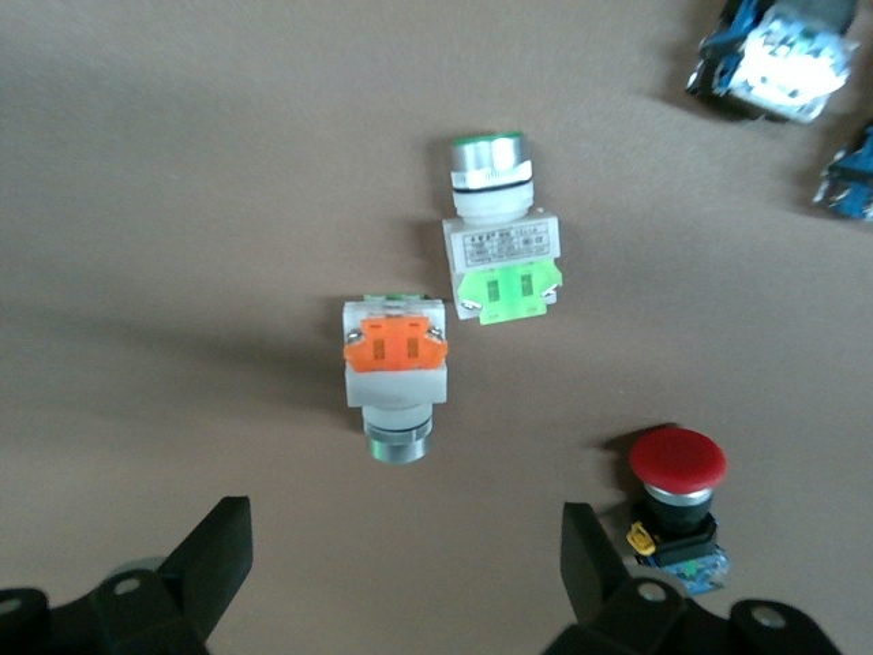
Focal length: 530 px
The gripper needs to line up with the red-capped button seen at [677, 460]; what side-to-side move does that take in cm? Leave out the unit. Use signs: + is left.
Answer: -11
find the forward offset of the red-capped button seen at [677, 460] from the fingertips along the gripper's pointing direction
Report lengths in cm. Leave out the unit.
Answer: 6
